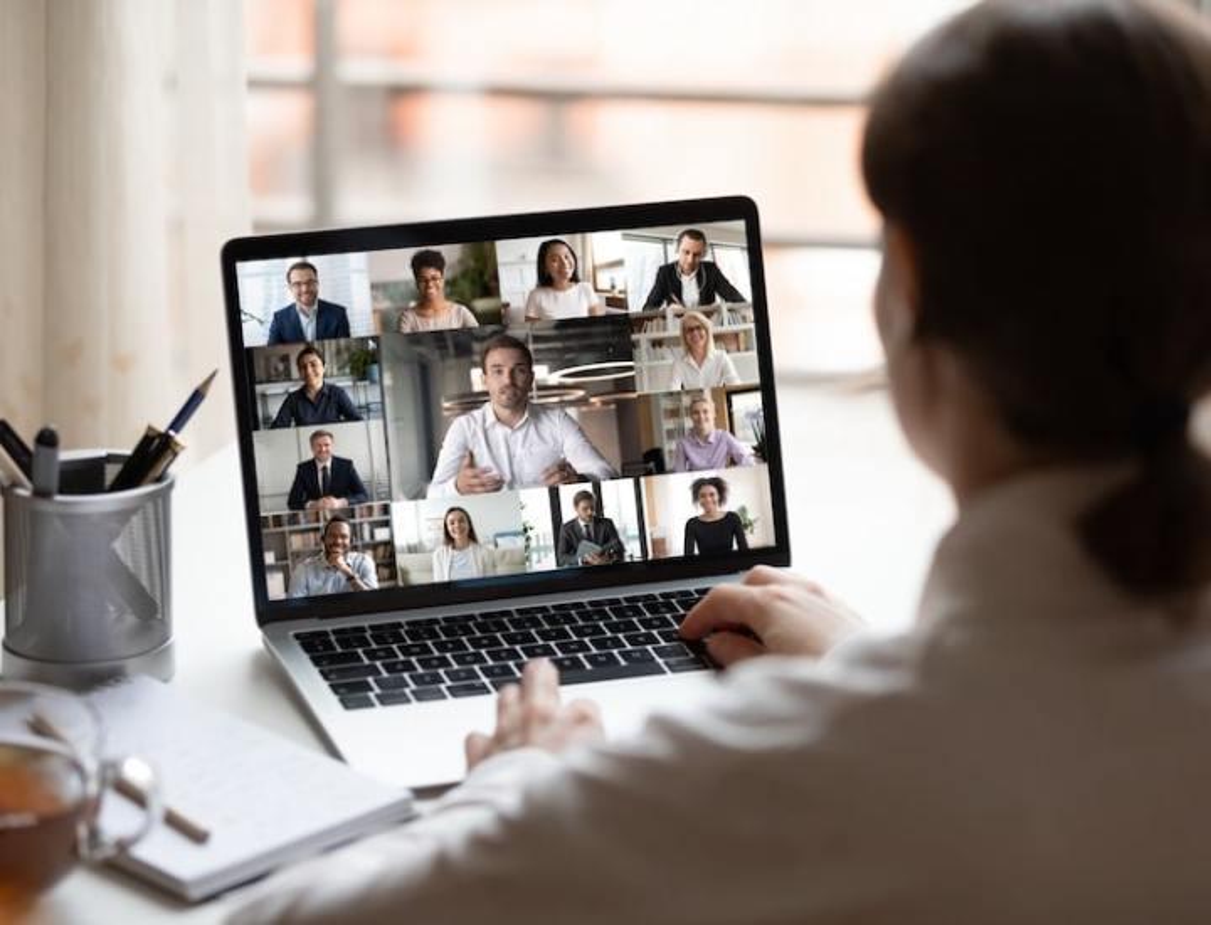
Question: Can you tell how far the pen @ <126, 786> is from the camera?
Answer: 123.0cm

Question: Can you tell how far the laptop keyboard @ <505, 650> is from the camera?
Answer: 144.5cm

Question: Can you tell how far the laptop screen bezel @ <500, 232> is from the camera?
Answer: 151.0cm

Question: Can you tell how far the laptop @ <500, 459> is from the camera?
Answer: 150.4cm

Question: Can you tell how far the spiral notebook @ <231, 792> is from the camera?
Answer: 125.4cm

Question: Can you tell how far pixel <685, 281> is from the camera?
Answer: 154.1cm

